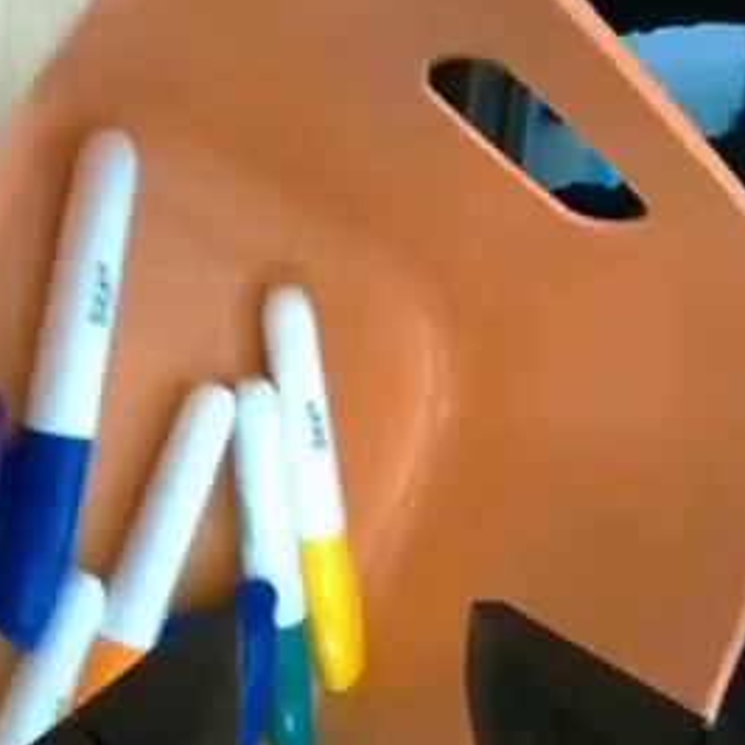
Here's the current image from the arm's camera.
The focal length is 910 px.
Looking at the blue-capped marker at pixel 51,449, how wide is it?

approximately 0.012 m

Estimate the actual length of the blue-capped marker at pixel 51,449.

approximately 0.087 m

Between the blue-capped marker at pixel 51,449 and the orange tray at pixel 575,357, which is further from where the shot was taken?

the orange tray

